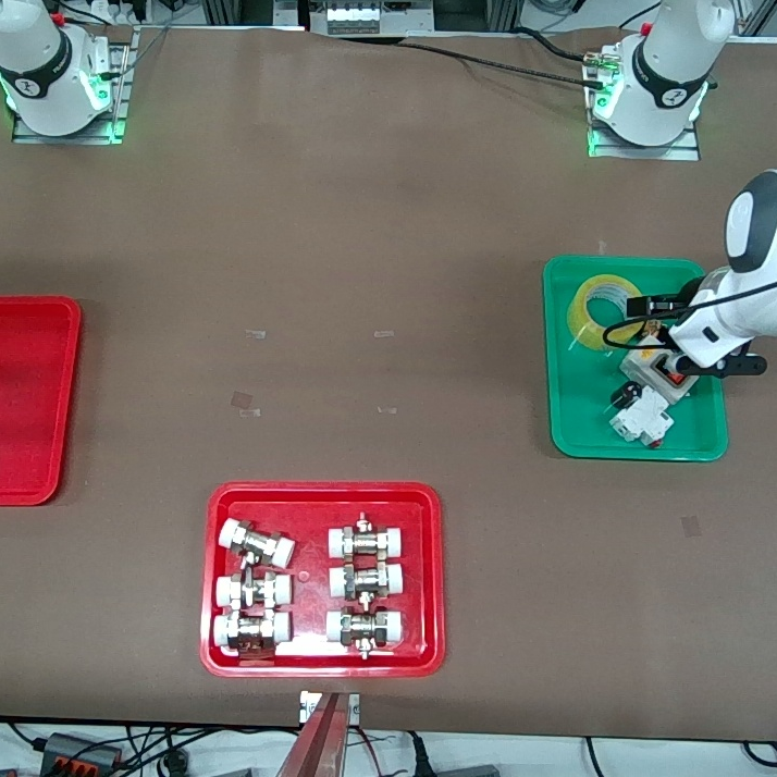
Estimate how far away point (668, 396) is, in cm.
106.5
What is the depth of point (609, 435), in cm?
108.6
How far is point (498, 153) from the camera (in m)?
1.259
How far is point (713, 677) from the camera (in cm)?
98.0
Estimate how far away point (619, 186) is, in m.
1.231
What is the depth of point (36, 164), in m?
1.253
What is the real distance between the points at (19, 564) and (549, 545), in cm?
77.2
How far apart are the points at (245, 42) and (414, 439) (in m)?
0.821
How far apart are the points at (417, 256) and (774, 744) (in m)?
0.870
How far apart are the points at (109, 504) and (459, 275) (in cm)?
66.4
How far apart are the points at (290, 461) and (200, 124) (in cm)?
64.4
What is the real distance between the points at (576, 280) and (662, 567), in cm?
46.5
